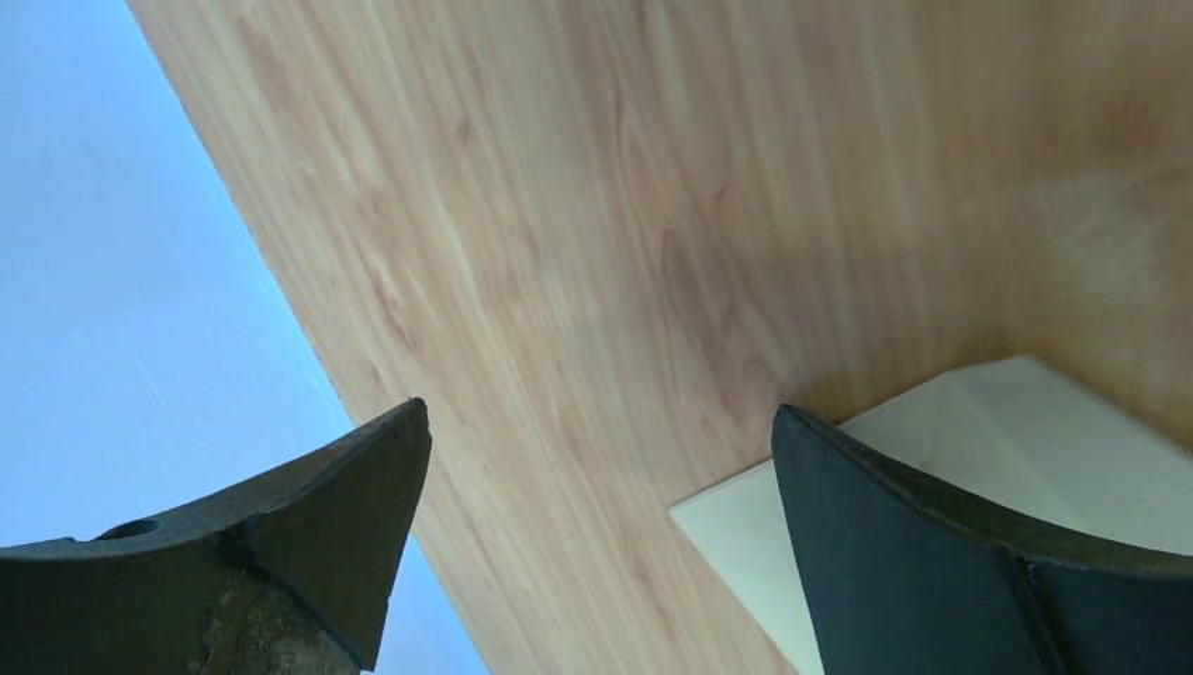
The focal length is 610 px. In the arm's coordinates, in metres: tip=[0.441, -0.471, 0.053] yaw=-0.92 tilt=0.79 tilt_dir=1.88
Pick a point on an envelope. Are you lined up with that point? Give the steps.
Envelope: pixel (1000, 428)
Spot straight below the gripper: (678, 359)
Offset right in the picture ≈ 0.073 m
Offset up in the picture ≈ 0.023 m, ignoring height (the point only appears below the landing spot because of the viewpoint)
Picture right, in the arm's axes = (cos(yaw), sin(yaw)) = (cos(-0.92), sin(-0.92)) = (0.606, -0.796)
Picture up, in the arm's axes = (-sin(yaw), cos(yaw)) = (0.796, 0.606)
Move = offset right · picture right + offset up · picture up = 0.073 · (0.606, -0.796) + 0.023 · (0.796, 0.606) = (0.063, -0.044) m
Goal = tip + move = (0.441, -0.471) + (0.063, -0.044) = (0.504, -0.515) m
Distance to move = √(0.063² + (-0.044)²) = 0.077 m
Lined up (within 0.02 m)? 0.077 ≥ 0.02, so no
